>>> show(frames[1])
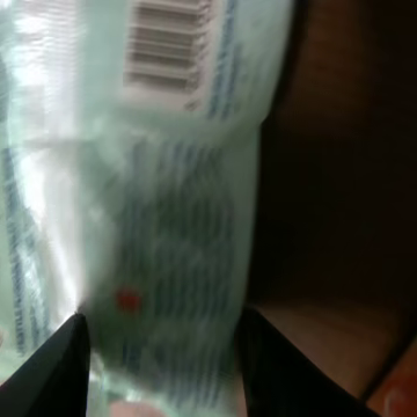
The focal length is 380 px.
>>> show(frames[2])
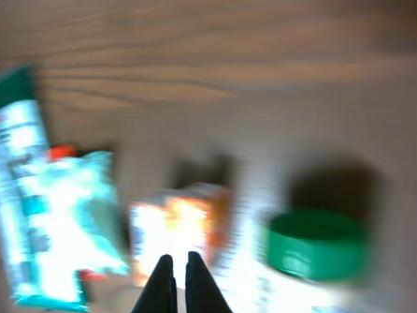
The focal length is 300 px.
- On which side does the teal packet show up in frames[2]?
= left
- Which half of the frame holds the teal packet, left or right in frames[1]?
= left
